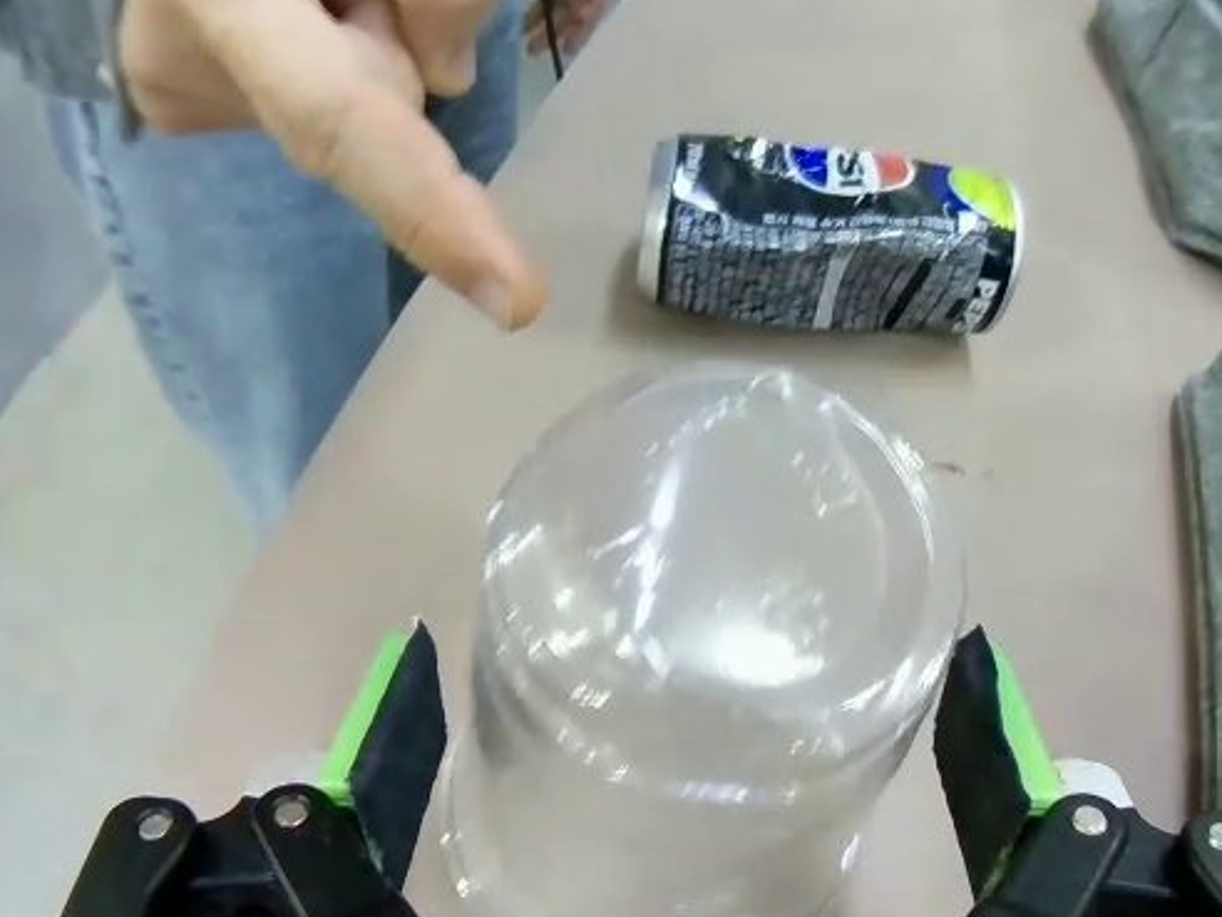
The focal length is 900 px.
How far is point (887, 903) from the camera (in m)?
0.170
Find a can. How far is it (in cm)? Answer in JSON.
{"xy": [788, 234], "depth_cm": 24.5}
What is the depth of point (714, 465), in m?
0.128
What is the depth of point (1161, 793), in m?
0.187
